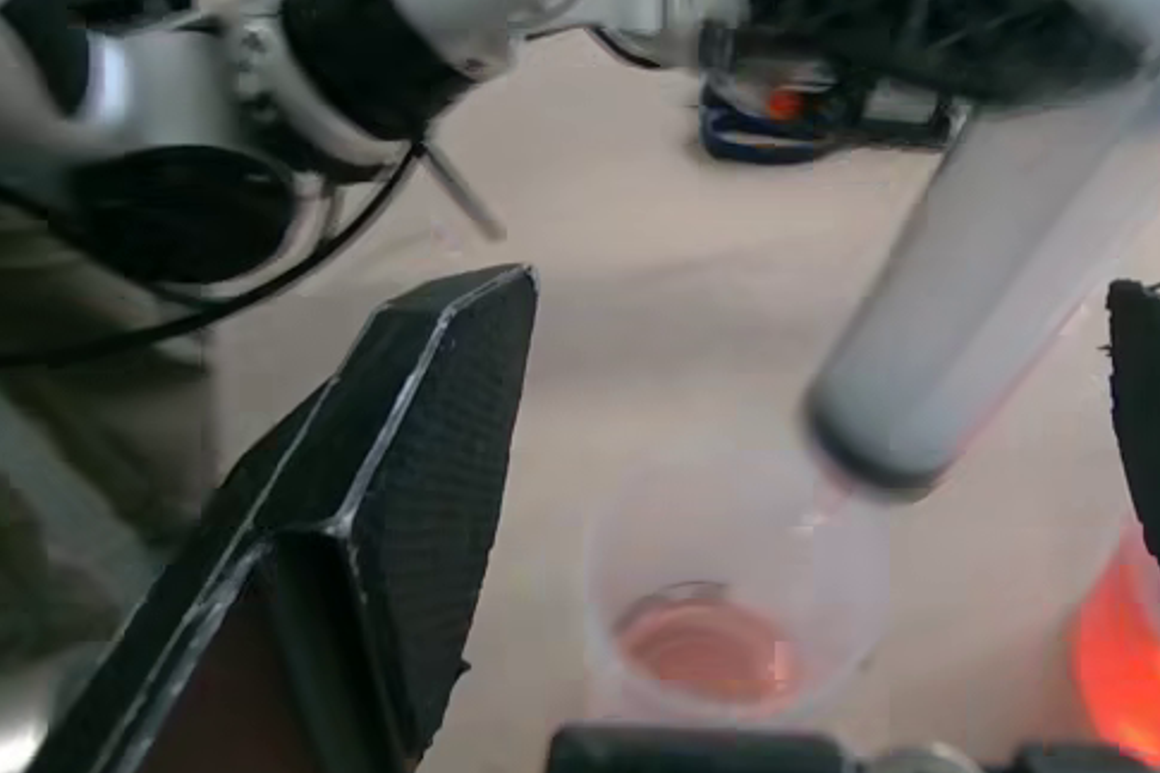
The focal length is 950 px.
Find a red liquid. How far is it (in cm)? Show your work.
Pixel: (692, 640)
Endpoints: (631, 613), (797, 674)
Size in pixels = sqrt((797 - 631)^2 + (674 - 613)^2) = 177 px
True size ≈ 5.2 cm
Distance from the camera = focal length * true size / size in pixels = 950 * 5.2 / 177 = 27.9 cm
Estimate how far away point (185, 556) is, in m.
0.062
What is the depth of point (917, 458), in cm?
20.5
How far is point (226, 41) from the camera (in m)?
0.287
